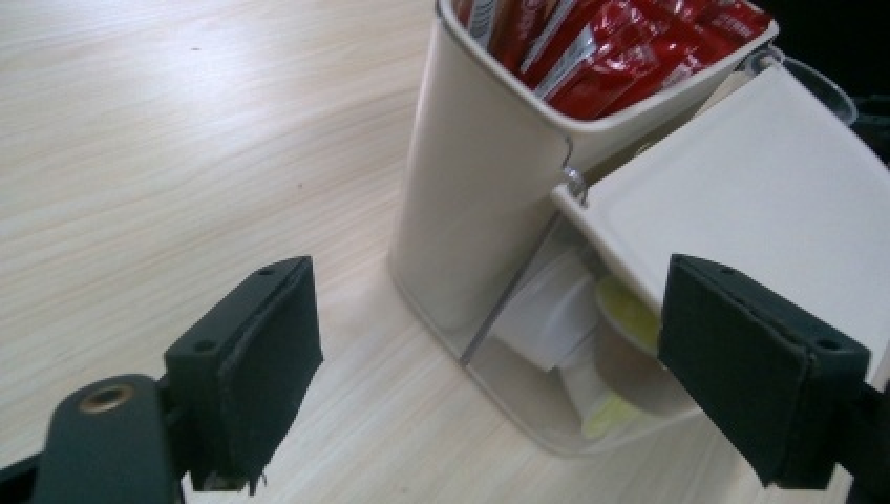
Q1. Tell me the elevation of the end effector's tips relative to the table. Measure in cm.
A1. around 10.9 cm

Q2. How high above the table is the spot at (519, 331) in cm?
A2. around 5.2 cm

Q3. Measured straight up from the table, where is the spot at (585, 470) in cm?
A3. around 0.0 cm

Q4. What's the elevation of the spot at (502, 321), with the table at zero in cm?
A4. around 5.3 cm

